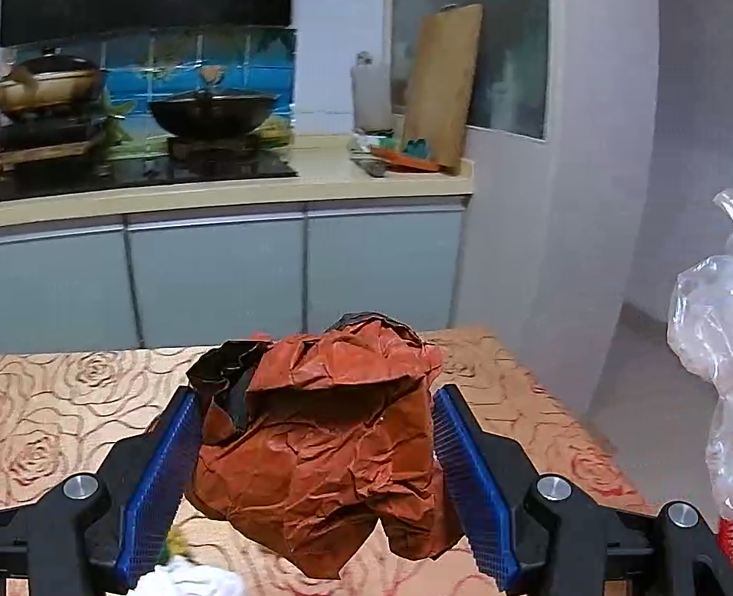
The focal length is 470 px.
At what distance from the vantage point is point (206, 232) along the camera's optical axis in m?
0.88

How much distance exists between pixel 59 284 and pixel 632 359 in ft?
6.93

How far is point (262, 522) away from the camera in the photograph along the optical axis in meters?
0.10

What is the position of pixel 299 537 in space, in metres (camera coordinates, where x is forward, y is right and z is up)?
(0.102, -0.015, -0.057)

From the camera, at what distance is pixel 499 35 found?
0.87 metres

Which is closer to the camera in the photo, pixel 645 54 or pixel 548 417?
pixel 548 417

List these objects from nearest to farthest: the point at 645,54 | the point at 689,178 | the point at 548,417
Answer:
1. the point at 548,417
2. the point at 645,54
3. the point at 689,178

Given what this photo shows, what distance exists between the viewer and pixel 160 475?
7.8 centimetres

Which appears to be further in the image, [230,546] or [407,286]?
[407,286]

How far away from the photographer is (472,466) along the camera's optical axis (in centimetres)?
8.6

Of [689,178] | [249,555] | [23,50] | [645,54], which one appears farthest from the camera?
[689,178]

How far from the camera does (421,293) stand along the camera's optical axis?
1.13m

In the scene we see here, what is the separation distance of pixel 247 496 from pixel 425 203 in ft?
3.23

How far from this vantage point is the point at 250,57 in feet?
4.12

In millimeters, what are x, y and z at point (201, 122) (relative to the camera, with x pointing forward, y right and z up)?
(956, -361, 391)

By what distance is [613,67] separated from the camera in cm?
75.2

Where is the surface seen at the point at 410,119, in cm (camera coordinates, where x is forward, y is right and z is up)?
(118.0, 12.2, 46.7)

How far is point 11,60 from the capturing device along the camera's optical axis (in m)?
0.95

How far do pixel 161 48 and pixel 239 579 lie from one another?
54.04 inches

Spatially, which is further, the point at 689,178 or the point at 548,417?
the point at 689,178

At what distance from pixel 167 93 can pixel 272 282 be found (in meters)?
0.73

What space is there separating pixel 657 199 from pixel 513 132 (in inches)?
60.42

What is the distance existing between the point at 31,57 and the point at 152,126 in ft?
1.49
